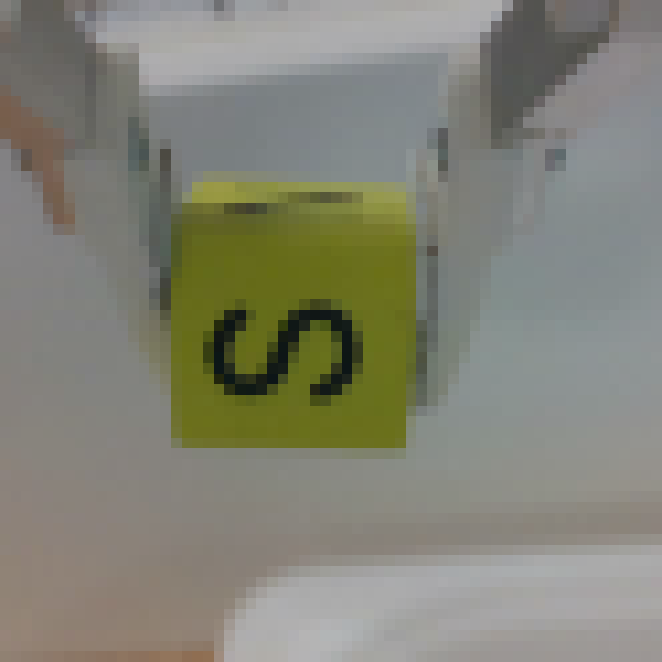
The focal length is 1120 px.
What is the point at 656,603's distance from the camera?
0.311 meters

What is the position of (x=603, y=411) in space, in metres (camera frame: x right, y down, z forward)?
(0.088, 0.026, 0.366)

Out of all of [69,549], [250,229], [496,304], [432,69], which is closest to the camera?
[250,229]

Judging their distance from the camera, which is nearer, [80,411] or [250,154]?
[250,154]

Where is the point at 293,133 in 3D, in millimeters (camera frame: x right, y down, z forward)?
(-10, -54, 305)

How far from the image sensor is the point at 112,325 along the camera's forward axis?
347mm

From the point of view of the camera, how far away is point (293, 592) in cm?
32.5

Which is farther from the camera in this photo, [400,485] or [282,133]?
[400,485]

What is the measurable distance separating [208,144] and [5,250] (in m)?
0.072

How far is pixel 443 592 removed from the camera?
0.318 meters

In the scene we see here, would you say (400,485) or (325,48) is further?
(400,485)

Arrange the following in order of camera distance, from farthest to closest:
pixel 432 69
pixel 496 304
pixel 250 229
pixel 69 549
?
pixel 69 549 → pixel 496 304 → pixel 432 69 → pixel 250 229

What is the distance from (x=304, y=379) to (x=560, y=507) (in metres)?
0.238

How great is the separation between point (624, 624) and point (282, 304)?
187 mm

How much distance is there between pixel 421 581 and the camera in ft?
1.051

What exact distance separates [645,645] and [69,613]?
22.0 centimetres

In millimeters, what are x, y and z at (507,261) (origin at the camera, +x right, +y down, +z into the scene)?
(52, -21, 333)

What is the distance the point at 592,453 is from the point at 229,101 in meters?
0.172

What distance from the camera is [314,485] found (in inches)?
15.23

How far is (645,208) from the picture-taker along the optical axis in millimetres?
321

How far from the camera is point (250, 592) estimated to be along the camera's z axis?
419 mm

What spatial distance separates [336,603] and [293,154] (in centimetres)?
12.7

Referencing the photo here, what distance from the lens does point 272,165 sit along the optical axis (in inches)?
12.21
